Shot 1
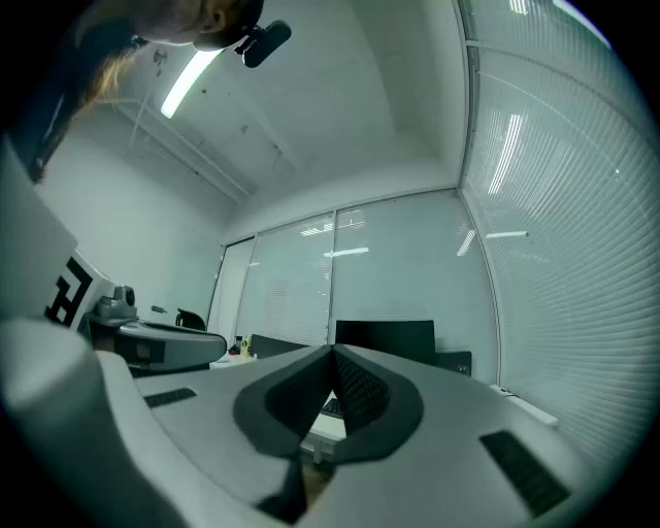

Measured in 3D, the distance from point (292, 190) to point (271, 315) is 5.8ft.
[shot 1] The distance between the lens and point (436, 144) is 4.2ft.
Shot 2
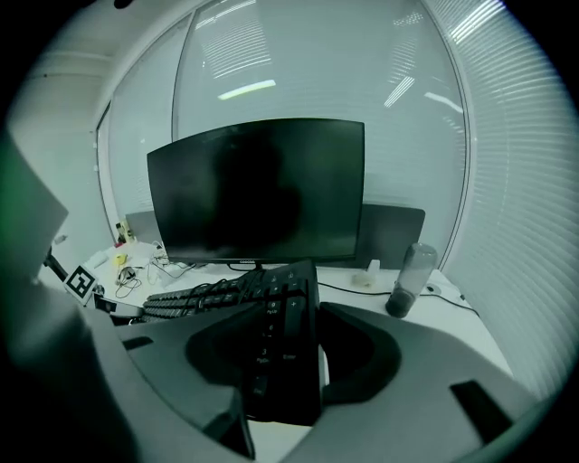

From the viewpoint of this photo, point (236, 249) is 1.2ft away.
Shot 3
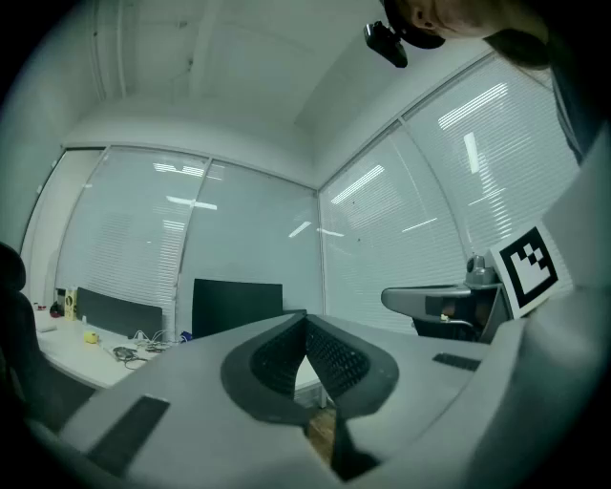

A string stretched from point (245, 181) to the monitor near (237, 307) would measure 3.6ft.
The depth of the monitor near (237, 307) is 2.7ft.
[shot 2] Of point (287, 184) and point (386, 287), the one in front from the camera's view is point (287, 184).
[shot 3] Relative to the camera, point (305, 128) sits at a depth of 6.6ft.
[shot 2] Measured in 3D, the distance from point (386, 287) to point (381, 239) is 0.5ft.
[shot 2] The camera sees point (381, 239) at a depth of 1.3ft.
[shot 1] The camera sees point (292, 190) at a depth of 7.1ft.
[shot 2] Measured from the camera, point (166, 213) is 1.1ft away.
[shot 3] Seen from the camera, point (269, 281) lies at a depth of 3.8ft.
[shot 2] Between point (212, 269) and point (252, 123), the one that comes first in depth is point (252, 123).
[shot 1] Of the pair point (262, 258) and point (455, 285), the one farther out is point (262, 258).
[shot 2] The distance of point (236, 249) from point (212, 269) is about 0.8ft.
